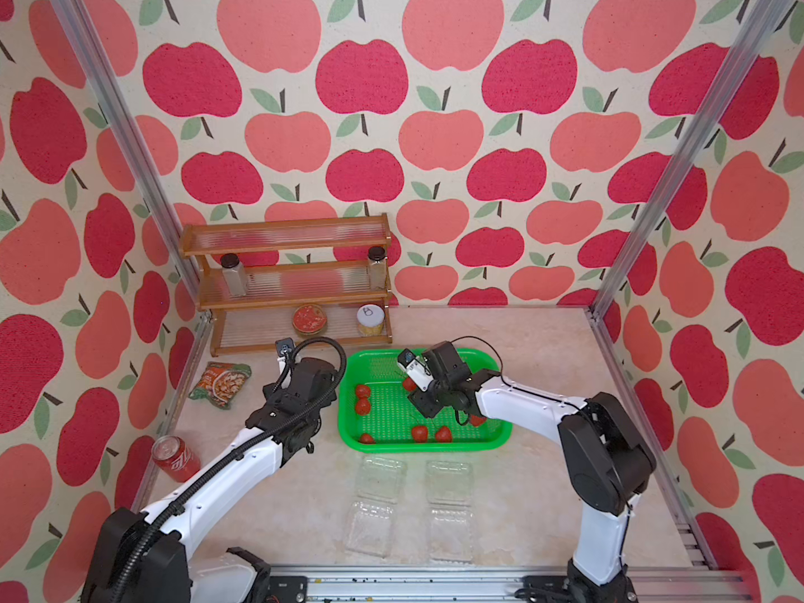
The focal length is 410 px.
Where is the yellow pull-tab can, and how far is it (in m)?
(371, 318), 1.125 m
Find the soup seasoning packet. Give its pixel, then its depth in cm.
(221, 383), 104.2 cm
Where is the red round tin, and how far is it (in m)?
(308, 321), 1.140 m
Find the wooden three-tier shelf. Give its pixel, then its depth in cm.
(293, 283), 118.4 cm
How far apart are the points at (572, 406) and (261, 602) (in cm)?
58.9
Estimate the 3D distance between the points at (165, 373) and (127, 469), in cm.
26.5
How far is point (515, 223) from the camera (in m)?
1.07
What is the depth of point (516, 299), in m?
1.25
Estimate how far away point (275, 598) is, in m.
0.75
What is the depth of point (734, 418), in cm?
78.4
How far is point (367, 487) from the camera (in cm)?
89.0
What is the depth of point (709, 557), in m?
0.84
